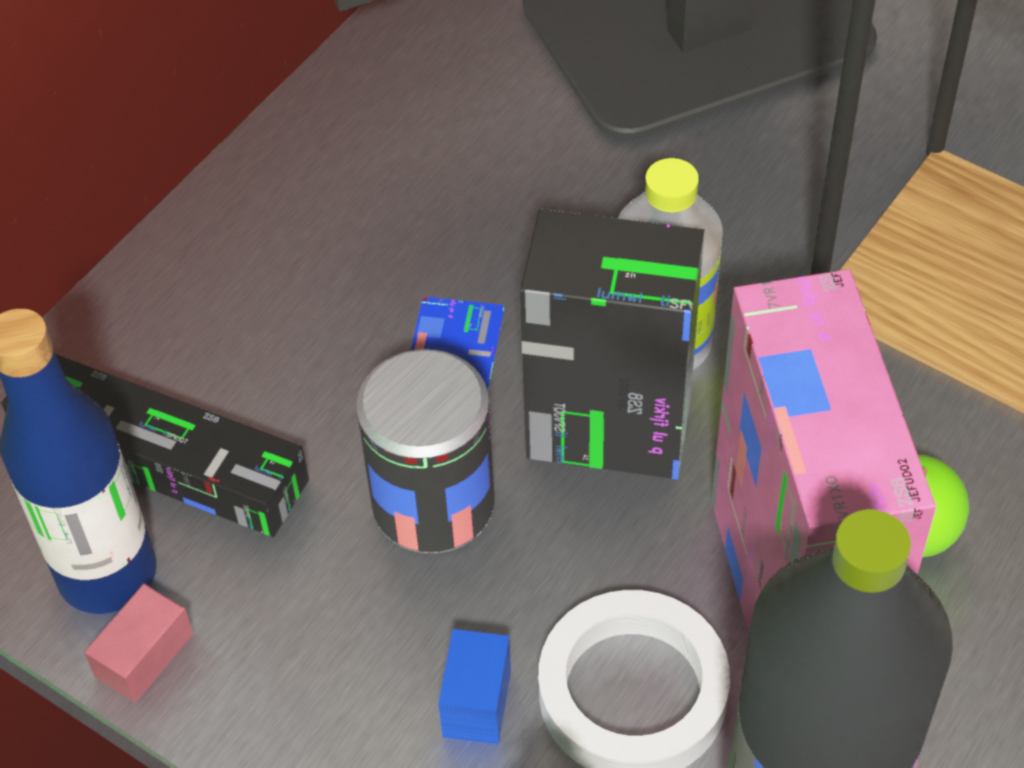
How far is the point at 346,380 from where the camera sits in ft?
4.028

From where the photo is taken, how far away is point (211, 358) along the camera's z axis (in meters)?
1.241

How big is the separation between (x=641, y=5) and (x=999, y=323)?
0.364 metres

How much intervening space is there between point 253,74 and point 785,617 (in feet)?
2.945

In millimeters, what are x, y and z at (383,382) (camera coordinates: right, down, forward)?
(-72, -1, 1090)

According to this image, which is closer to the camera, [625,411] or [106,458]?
[106,458]

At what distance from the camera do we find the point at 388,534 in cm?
114.9

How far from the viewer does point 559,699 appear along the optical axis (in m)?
1.066

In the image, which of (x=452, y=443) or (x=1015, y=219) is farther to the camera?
(x=1015, y=219)

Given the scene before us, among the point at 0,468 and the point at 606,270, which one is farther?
the point at 0,468

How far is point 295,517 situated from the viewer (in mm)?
1169

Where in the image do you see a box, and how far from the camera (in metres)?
(197, 452), 1.152 metres

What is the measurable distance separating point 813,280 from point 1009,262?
0.312 m

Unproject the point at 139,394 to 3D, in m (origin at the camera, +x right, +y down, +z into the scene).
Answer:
(-0.226, 0.006, 1.178)

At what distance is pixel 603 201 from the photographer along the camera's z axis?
131.0 centimetres

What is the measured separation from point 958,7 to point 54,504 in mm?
632

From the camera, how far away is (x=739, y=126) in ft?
4.421

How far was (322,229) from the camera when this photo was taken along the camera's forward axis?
1.302 meters
